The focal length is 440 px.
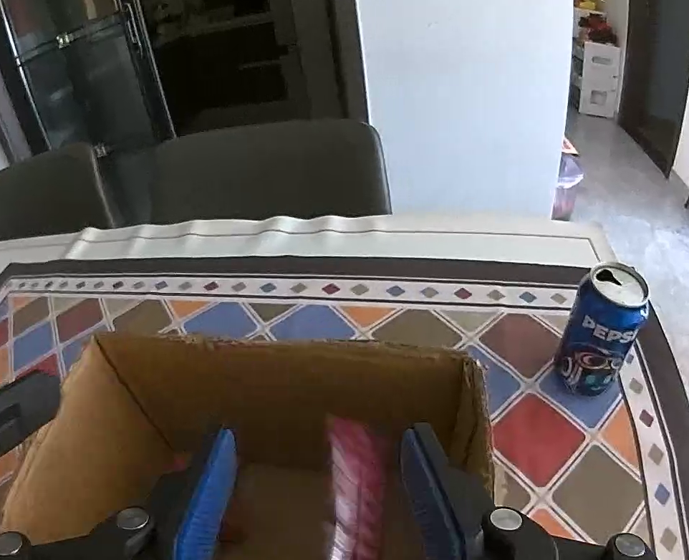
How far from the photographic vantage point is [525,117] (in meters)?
1.168

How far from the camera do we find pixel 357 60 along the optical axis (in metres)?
1.131

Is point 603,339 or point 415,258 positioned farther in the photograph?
point 415,258

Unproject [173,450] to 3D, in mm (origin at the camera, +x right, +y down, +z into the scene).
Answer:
(-140, 140, 326)

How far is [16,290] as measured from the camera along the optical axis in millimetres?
565

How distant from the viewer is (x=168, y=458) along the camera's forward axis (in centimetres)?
32.1

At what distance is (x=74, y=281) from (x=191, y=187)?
0.226m

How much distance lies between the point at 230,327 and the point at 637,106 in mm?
3364

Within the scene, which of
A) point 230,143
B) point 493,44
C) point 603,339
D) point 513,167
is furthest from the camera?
point 513,167

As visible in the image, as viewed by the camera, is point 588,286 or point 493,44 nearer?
point 588,286

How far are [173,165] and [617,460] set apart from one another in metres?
0.676

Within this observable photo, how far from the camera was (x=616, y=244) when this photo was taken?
5.413 feet

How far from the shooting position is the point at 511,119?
1.181 metres

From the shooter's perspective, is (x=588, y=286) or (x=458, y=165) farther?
(x=458, y=165)

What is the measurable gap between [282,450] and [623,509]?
0.271m

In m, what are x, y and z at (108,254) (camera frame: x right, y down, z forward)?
(-0.353, -0.044, 0.598)

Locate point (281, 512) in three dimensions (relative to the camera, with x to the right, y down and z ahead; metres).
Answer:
(-0.044, 0.167, 0.284)

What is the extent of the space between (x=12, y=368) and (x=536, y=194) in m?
1.424

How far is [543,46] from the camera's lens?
101.5 cm

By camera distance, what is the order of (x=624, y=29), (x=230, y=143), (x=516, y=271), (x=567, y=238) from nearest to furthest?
(x=516, y=271)
(x=567, y=238)
(x=230, y=143)
(x=624, y=29)

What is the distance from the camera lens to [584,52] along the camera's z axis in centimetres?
255.0

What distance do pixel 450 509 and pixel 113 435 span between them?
0.255m

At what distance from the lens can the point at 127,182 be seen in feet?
5.452
